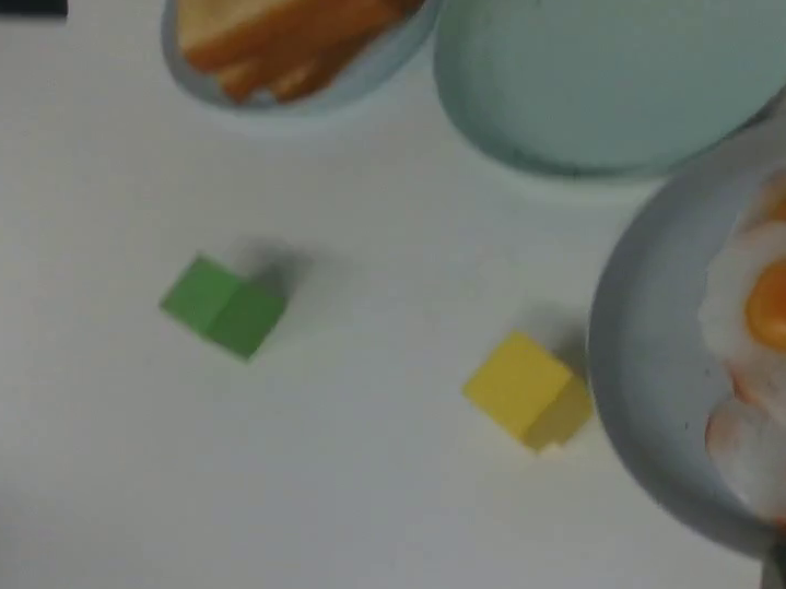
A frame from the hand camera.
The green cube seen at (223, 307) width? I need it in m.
0.031 m
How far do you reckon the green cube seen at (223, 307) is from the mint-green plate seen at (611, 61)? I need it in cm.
21.0 cm
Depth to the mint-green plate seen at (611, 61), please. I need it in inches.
18.0 in
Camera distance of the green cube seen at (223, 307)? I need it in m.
0.452 m
